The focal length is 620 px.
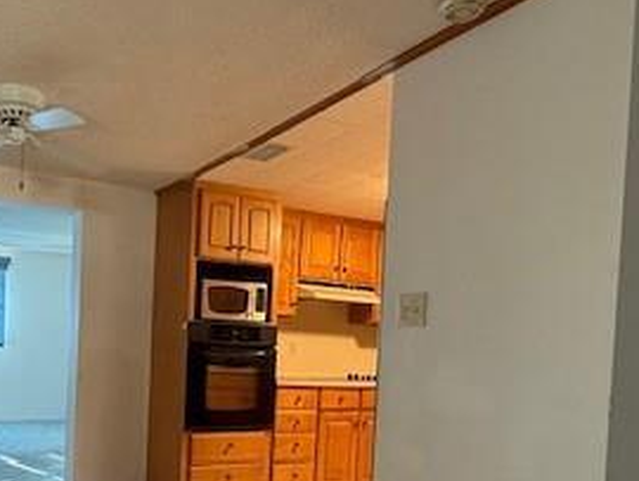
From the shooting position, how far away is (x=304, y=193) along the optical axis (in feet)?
15.2

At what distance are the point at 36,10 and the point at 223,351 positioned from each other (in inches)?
99.0

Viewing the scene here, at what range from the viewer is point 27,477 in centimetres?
437

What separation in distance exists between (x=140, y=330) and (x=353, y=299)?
1.72m

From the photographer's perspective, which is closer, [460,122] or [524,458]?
[524,458]

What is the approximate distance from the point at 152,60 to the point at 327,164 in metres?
1.60

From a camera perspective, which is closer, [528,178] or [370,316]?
[528,178]

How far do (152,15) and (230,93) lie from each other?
71 centimetres

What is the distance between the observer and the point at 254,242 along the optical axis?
176 inches

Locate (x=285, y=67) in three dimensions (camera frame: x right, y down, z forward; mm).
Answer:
(-175, -664, 2718)

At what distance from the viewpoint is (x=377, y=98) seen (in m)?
3.06

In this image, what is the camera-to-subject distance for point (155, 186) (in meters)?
4.51

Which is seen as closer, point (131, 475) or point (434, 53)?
point (434, 53)

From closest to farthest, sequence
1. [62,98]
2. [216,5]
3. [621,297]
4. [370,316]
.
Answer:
[621,297] → [216,5] → [62,98] → [370,316]

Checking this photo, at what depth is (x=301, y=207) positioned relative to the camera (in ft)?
16.3

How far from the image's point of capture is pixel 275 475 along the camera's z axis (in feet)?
14.0

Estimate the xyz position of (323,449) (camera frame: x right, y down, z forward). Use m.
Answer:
(0.02, 1.55, 4.54)

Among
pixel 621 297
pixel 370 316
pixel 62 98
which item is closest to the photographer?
pixel 621 297

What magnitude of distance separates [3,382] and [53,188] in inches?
181

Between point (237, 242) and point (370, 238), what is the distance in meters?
1.39

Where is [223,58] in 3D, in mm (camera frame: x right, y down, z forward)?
(-405, -690, 2604)

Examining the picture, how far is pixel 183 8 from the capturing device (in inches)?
88.1

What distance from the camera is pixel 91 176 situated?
4.21m
